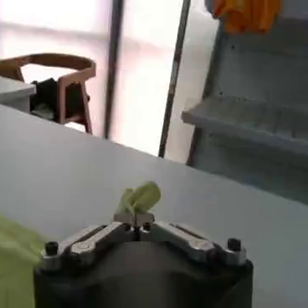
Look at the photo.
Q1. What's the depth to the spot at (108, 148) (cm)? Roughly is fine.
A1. 49 cm

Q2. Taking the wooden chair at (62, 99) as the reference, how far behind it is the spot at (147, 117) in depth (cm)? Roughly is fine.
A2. 35 cm

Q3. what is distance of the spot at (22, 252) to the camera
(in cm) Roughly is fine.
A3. 24 cm

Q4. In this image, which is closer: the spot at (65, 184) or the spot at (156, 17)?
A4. the spot at (65, 184)

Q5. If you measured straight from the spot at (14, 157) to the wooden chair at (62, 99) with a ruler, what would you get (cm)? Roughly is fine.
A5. 107 cm

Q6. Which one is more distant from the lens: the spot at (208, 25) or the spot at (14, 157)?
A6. the spot at (208, 25)

